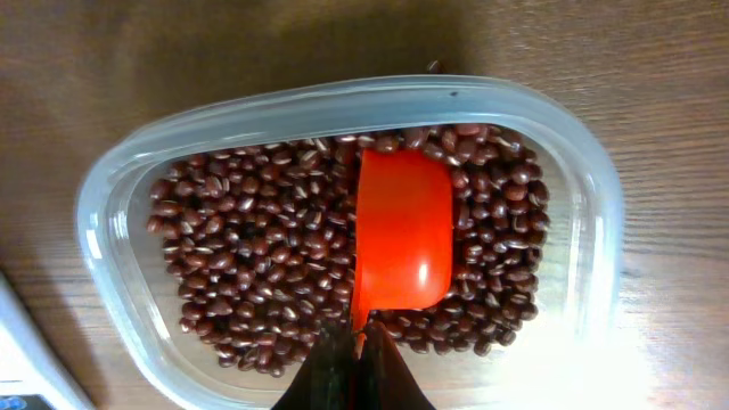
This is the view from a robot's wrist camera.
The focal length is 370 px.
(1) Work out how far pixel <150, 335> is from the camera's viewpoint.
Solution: 13.4 cm.
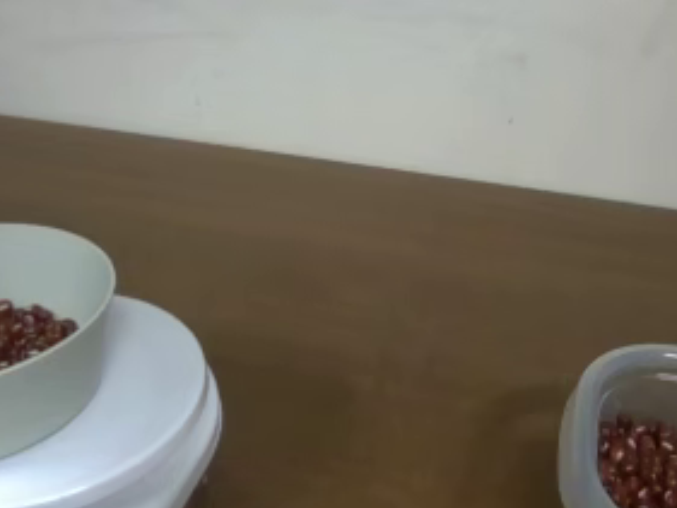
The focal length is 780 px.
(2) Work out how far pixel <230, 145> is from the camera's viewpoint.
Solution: 68.9 cm.
